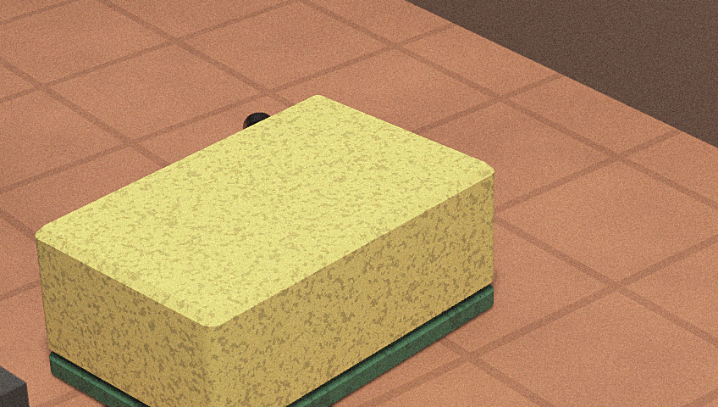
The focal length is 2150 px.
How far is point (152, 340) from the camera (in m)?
0.477
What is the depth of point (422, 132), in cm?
62.0
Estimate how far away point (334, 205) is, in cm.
50.2
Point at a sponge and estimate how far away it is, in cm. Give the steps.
Pixel: (270, 265)
Opposite edges: (58, 377), (492, 168)
Size in the image = sqrt((492 - 58)^2 + (377 - 168)^2) = 482 px
Real size: about 11.5 cm
Distance = focal length * real size / size in the image = 2150 * 11.5 / 482 = 51.3 cm
